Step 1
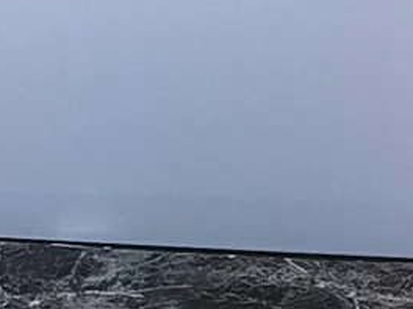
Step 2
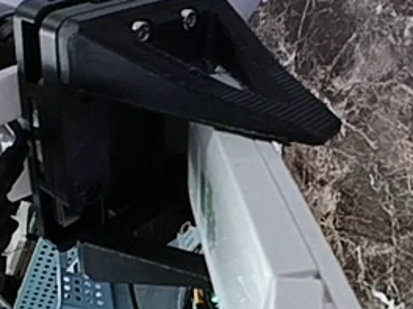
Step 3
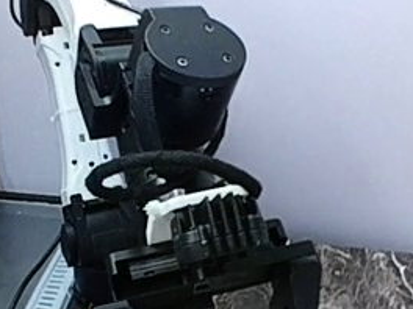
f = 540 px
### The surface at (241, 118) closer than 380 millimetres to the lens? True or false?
False.

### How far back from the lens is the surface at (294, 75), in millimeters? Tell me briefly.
Estimated at 721 millimetres.

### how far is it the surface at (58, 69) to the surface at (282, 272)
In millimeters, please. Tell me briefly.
approx 371 millimetres

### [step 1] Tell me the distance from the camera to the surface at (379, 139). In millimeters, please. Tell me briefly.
429 millimetres from the camera.

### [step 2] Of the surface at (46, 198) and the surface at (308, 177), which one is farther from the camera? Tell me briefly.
The surface at (308, 177) is more distant.

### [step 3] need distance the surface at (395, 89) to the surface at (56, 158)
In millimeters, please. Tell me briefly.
About 510 millimetres.

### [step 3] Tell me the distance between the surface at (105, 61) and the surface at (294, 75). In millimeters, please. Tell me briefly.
It's about 409 millimetres.

